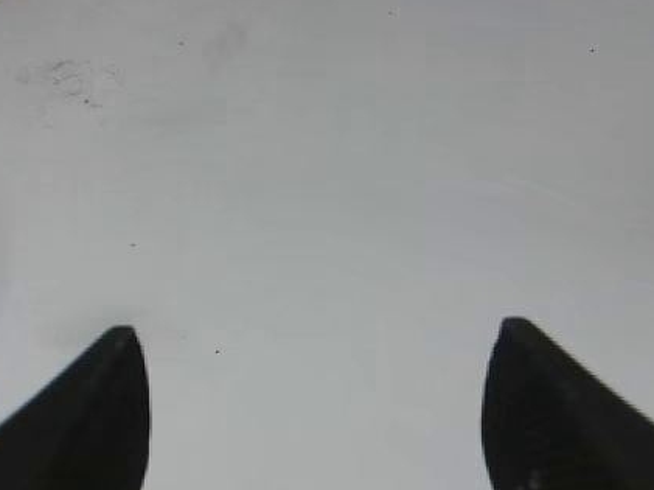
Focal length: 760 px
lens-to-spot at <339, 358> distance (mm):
367
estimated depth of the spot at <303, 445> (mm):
342
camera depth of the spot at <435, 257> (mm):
404
